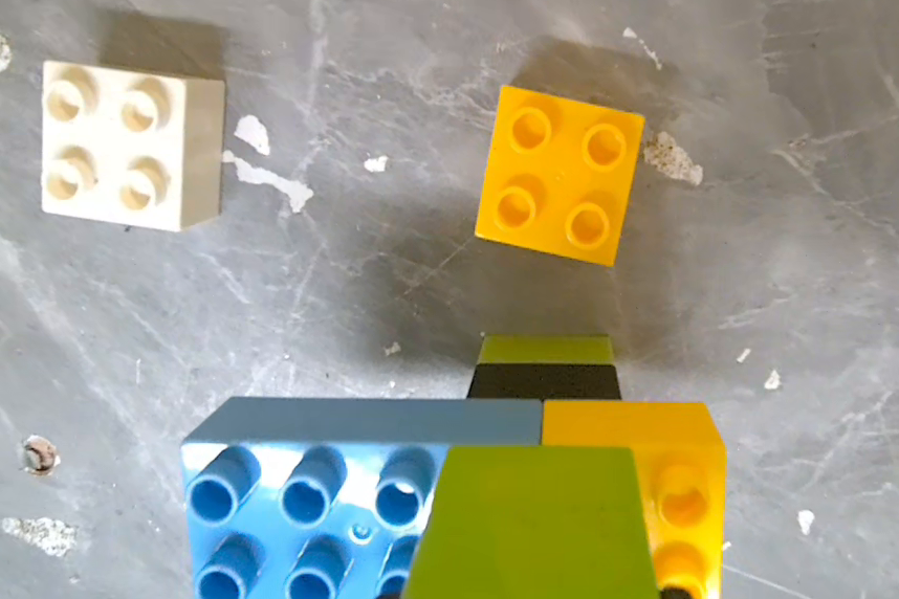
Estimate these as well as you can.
If the robot turns its camera a little to the right, does the blue brick at 305,522 move toward the middle of the view?
No.

Which of the loose yellow brick at 556,174 or the lime green brick at 532,522 survives longer if the picture is cropped downward from its top?
The lime green brick.

A robot computes the horizontal offset from the loose yellow brick at 556,174 to the blue brick at 305,522 in image pixels, with x increasing rightward. Is that offset positive or negative?
Negative.

A scan reads the image's pixels row by row starting from the bottom. Which does it reach first, the loose yellow brick at 556,174 or the blue brick at 305,522?
The blue brick.

Would a small pan to the right move the white brick at 126,145 closer to the edge of the picture?
Yes.

